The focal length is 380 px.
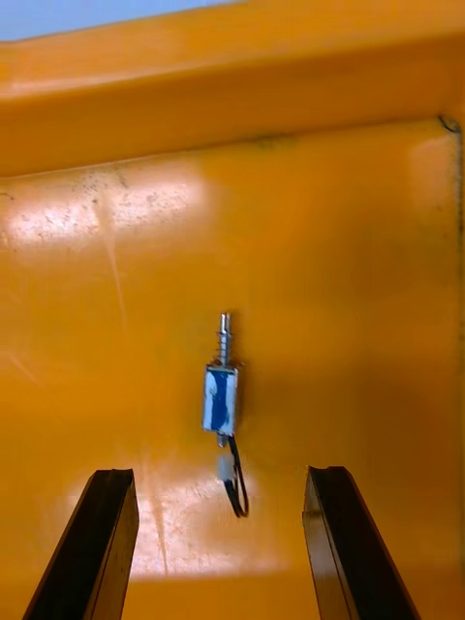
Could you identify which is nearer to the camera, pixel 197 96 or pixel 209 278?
pixel 197 96

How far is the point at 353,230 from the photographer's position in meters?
0.165

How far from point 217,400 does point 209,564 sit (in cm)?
10.1

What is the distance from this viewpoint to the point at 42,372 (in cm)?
18.6

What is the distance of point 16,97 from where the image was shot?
3.99 inches

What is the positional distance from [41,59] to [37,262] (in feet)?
0.323

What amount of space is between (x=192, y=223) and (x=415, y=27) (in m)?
0.103

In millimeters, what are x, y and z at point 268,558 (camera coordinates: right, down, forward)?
(24, 134, 196)

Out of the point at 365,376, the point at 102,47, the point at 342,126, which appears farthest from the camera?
the point at 365,376

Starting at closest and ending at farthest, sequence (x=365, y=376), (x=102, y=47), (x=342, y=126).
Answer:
(x=102, y=47) < (x=342, y=126) < (x=365, y=376)

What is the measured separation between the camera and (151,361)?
0.181 m

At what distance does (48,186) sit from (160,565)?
200 mm

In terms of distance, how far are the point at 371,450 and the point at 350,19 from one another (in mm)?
172

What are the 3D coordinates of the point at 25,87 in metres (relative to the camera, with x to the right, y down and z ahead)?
(-0.053, -0.057, 0.100)

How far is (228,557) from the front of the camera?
0.197 m

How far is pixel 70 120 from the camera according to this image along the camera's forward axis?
0.118 m

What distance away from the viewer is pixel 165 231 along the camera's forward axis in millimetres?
170

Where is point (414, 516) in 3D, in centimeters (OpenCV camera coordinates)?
(9.5, 10.7, 18.6)

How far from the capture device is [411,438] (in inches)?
7.06

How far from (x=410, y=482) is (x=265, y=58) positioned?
19.2 cm

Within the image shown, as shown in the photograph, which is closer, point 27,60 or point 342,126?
point 27,60

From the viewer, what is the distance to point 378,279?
168 mm

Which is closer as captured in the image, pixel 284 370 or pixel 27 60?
pixel 27 60
